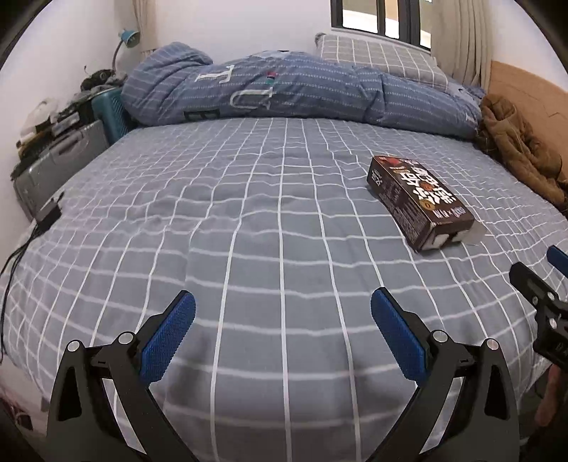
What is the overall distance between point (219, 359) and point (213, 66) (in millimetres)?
934

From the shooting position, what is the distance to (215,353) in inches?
5.38

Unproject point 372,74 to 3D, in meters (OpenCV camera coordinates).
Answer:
(0.325, -0.566, 0.578)

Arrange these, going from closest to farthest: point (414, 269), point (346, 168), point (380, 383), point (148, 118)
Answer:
1. point (380, 383)
2. point (414, 269)
3. point (346, 168)
4. point (148, 118)

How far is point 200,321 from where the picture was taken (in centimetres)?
15.4

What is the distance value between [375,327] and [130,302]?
22.4cm

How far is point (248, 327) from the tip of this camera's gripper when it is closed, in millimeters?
52

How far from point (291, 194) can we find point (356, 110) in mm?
567

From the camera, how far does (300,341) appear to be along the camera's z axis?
0.489ft

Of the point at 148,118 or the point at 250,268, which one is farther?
the point at 148,118

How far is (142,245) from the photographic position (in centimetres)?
22.2

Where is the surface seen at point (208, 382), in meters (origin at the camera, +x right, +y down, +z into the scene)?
(-0.051, 0.103, 0.119)

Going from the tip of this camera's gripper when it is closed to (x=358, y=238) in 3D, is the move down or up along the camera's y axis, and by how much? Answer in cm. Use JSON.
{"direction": "up", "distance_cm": 2.9}

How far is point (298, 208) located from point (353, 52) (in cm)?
93.0

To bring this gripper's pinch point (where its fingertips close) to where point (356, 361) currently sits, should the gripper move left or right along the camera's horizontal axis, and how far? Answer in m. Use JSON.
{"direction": "right", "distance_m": 0.055}

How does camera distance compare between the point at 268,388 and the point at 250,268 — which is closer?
the point at 268,388

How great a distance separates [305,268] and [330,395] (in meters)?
0.117

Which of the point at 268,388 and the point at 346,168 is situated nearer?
the point at 268,388

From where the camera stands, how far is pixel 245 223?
249mm

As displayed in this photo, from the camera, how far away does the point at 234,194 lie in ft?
0.983

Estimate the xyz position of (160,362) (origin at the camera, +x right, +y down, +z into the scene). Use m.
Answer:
(-0.049, 0.052, 0.067)

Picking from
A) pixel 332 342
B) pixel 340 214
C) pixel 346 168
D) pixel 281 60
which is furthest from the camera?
pixel 281 60

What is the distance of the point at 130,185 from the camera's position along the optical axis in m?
0.346

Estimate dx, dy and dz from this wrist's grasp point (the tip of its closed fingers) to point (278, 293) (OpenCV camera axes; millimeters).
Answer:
(-3, 16, 52)

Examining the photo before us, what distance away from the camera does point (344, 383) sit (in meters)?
0.122

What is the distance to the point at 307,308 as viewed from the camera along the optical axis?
173 mm

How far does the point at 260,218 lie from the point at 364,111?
0.650 meters
